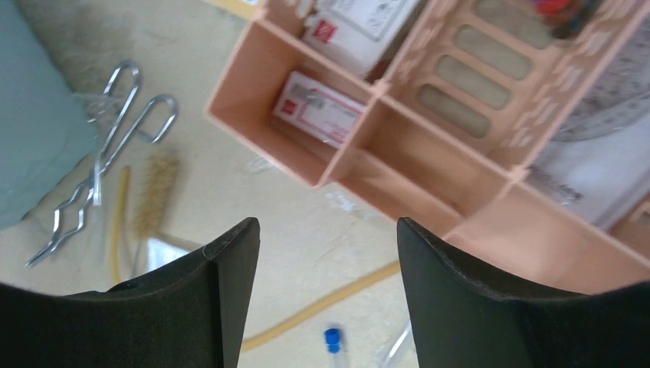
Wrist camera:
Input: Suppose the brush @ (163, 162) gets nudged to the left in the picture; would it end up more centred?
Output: No.
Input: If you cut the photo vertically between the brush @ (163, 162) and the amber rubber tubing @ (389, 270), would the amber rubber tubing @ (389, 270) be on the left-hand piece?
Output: No.
